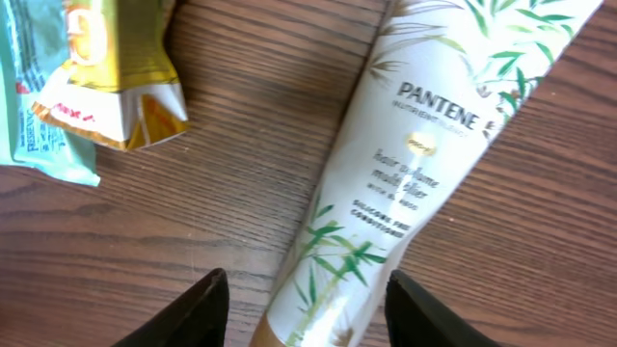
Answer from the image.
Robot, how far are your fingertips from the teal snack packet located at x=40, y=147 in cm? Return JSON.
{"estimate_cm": 14.2}
